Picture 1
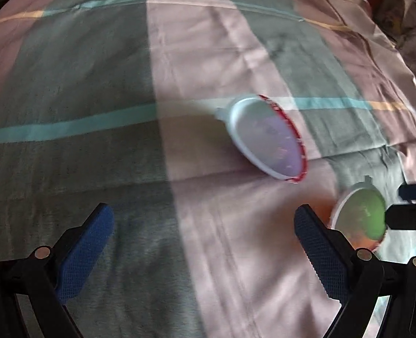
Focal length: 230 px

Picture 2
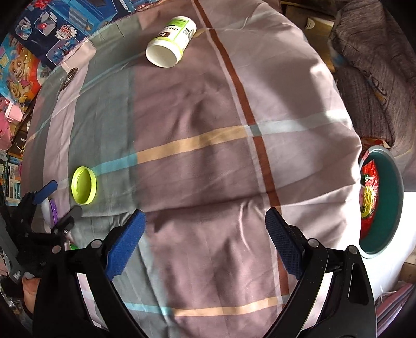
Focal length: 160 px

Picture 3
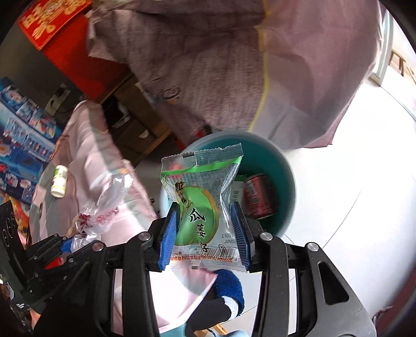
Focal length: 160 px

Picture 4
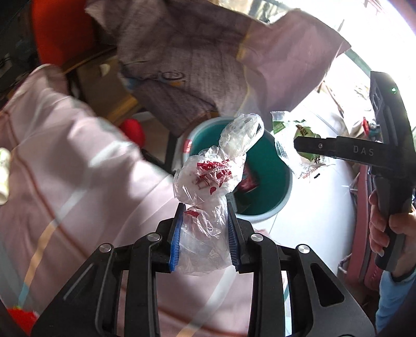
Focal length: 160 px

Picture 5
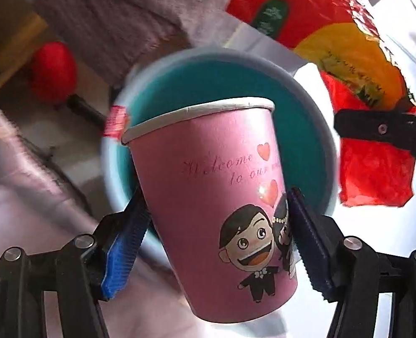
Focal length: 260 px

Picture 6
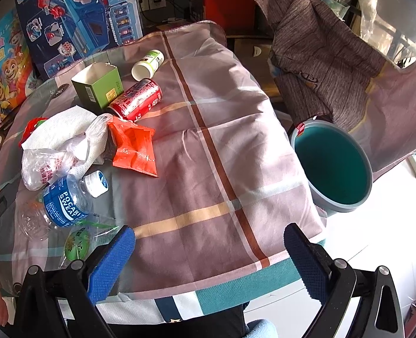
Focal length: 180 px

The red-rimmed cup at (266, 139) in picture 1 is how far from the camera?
About 16.9 cm
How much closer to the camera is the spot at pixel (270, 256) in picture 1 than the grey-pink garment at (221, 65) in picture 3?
15.9 cm
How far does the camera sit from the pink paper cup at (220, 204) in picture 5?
About 8.4 cm
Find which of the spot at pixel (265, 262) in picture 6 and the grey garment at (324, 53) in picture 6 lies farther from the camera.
The grey garment at (324, 53) in picture 6
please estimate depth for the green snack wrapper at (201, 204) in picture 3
About 10.2 cm
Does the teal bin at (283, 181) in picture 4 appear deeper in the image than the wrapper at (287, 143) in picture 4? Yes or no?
Yes
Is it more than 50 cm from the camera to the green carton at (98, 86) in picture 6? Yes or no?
No
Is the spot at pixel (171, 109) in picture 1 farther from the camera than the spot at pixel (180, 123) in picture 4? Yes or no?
No
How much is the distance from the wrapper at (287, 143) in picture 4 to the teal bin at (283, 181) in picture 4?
About 17.4 cm
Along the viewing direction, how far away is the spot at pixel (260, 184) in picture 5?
About 8.8 cm
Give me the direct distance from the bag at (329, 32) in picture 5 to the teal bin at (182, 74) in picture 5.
About 17.8 cm
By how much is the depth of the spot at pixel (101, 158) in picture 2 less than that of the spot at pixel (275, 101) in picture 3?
10.5 cm
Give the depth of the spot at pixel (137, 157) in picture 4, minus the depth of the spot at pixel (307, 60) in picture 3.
-9.6 cm
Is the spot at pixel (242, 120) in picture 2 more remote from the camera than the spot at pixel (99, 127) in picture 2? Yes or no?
No
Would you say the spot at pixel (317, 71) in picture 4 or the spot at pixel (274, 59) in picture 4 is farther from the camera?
The spot at pixel (274, 59) in picture 4
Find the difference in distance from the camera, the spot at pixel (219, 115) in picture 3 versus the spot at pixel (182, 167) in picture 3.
About 16.4 cm
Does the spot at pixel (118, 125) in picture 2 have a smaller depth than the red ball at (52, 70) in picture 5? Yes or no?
Yes
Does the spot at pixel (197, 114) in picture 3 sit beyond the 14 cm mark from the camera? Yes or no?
Yes
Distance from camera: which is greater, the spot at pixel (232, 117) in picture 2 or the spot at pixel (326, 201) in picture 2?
The spot at pixel (232, 117) in picture 2
